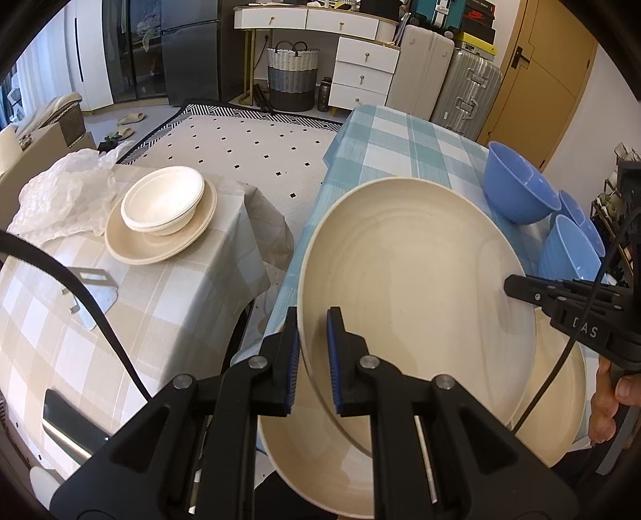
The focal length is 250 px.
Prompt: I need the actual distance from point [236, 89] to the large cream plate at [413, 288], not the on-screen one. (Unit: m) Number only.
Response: 2.354

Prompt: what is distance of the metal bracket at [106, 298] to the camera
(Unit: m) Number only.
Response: 0.284

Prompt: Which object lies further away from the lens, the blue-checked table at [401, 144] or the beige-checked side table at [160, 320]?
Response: blue-checked table

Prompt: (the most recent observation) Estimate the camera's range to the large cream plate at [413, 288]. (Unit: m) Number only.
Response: 0.177

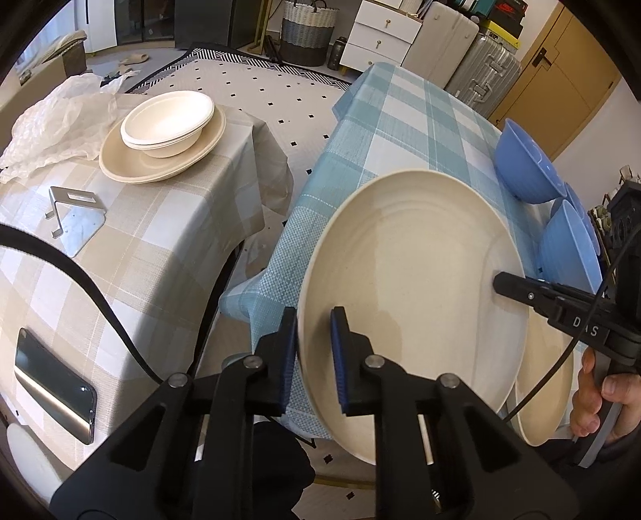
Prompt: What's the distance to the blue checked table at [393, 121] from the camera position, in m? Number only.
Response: 0.343

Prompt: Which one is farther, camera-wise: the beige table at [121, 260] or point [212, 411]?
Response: beige table at [121, 260]

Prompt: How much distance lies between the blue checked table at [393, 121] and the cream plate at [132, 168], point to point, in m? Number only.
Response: 0.421

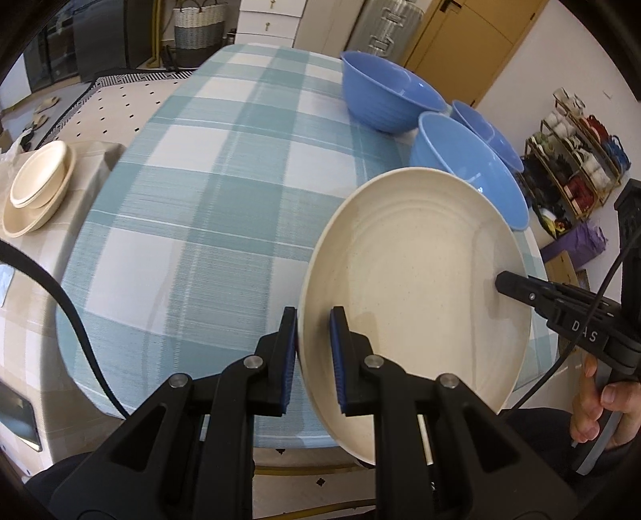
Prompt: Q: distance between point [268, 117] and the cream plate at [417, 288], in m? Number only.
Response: 0.305

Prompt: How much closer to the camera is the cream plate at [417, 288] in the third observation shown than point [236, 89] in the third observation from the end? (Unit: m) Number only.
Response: 1.645

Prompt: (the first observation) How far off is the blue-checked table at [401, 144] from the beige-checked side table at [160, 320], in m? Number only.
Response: 0.553

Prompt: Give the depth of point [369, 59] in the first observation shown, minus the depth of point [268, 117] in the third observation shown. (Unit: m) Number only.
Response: 0.949

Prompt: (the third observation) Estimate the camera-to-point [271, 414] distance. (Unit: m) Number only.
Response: 0.064

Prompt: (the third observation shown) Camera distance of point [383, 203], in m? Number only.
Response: 0.162

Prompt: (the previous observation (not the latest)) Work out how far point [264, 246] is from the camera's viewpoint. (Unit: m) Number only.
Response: 0.811

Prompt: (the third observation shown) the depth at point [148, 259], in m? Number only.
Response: 0.183

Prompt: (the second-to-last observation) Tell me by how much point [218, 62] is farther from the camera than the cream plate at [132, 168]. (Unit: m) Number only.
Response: 1.052

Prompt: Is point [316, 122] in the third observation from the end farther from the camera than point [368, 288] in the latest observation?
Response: Yep.

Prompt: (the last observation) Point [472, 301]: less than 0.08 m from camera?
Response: Nope.

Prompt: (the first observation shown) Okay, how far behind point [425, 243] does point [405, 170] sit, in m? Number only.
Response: 0.212

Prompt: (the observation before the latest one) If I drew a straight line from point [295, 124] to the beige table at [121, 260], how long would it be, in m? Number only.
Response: 1.095

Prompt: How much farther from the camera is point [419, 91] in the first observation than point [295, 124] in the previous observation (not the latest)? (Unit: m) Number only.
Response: 0.243

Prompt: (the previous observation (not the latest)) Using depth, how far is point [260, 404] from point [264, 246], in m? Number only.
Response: 0.765

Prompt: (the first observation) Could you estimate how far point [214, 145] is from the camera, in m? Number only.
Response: 1.351

